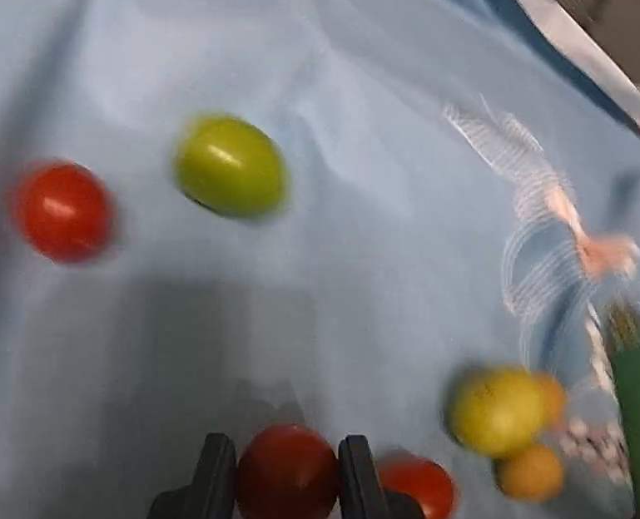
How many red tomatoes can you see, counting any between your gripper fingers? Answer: Three
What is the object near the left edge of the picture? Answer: It is a shiny red tomato.
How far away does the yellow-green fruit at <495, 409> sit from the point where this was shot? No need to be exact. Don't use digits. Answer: Eighteen centimetres.
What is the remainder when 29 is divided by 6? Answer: The remainder is 5.
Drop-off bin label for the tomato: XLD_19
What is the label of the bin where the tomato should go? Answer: XLD_19
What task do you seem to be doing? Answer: Picking up a tomato
